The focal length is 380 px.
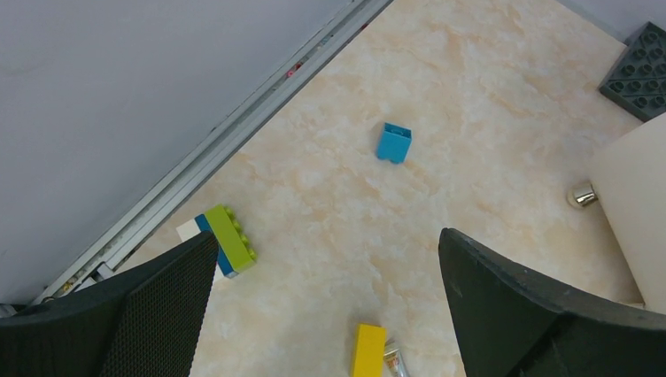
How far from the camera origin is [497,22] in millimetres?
494

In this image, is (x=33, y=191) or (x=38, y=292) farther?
(x=38, y=292)

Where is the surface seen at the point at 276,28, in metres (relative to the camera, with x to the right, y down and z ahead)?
(-0.065, -0.183, 0.437)

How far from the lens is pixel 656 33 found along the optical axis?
1.621 ft

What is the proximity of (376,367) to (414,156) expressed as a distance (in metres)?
0.22

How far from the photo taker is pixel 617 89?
0.46m

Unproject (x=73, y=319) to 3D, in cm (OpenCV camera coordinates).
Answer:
(-4.6, 2.3, 6.6)

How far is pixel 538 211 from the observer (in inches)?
16.52

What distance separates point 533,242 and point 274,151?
295 millimetres

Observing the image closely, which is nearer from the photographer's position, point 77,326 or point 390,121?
point 77,326

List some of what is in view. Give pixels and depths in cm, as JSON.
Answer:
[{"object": "small yellow block", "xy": [368, 354], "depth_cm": 34.2}, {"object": "short silver tube", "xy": [399, 374], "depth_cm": 35.9}]

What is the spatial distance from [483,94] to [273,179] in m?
0.27

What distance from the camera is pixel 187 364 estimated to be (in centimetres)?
11.7

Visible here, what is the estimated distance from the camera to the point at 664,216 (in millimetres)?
293

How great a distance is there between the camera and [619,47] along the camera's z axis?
496 millimetres

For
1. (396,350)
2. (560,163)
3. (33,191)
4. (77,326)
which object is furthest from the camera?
(560,163)

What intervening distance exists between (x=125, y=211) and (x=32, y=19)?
10.02 inches

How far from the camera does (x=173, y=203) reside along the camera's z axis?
417mm
